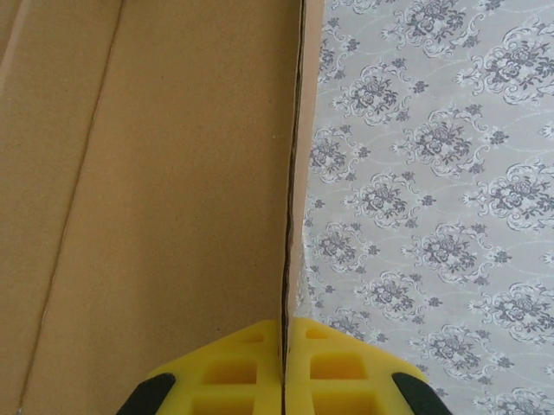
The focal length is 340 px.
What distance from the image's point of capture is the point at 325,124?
1.313 feet

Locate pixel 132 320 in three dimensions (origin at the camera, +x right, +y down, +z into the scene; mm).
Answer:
(-68, 53, 157)

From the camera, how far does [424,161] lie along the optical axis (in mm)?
349

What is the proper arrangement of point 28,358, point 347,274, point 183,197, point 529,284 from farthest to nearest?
1. point 347,274
2. point 529,284
3. point 28,358
4. point 183,197

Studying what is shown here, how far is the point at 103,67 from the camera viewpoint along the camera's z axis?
0.19 metres

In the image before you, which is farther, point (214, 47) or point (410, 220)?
point (410, 220)

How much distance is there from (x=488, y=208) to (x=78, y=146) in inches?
13.64

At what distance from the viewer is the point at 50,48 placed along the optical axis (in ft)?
0.56

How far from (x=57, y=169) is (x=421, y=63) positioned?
1.061ft

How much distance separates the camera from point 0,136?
6.33 inches

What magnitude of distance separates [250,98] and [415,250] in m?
0.29

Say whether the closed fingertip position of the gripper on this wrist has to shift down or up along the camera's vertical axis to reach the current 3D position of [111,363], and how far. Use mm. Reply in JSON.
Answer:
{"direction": "down", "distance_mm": 38}

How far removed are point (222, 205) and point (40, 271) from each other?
110 millimetres

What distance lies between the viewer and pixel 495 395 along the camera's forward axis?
14.24 inches

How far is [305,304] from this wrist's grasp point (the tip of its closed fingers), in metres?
0.34

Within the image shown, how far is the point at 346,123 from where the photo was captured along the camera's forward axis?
15.17 inches

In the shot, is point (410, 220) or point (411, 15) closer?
point (411, 15)

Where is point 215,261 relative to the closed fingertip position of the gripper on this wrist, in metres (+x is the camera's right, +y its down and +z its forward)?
(-0.027, -0.013, 0.050)

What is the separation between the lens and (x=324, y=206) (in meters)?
0.43

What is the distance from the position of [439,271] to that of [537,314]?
0.09 m

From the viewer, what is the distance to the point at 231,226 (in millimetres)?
144

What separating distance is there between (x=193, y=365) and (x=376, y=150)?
34.5 centimetres

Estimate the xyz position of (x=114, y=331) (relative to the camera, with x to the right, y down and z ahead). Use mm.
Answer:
(-78, 59, 160)

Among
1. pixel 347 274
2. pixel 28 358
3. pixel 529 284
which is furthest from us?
pixel 347 274

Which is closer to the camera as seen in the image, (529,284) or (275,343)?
(275,343)

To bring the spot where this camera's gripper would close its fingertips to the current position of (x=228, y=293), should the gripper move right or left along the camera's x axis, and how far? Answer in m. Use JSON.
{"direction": "left", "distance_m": 0.021}

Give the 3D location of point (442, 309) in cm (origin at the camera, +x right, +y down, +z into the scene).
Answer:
(18.2, 11.2, 37.2)
